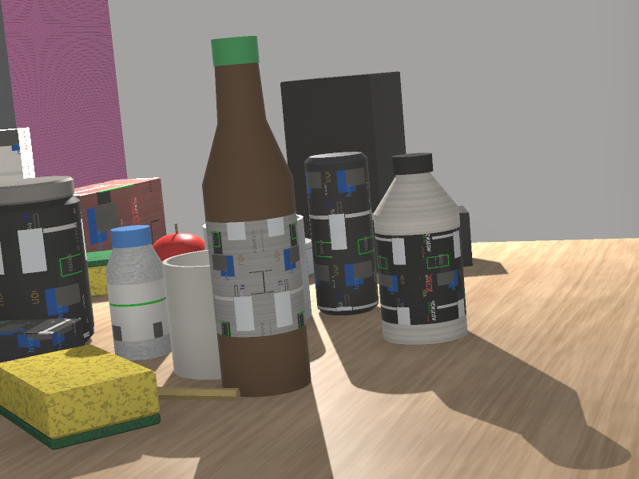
Question: what is distance of point column 575, row 254 to the camera
(in cm) Round it. Leave out the unit.
Answer: 118

Question: Point column 53, row 441 or the jar located at column 43, row 252: which one is farther away from the camera?
Answer: jar located at column 43, row 252

Question: Report the depth value at the can located at column 342, row 233. (in cm) Round it. Leave out the unit.
Answer: 97

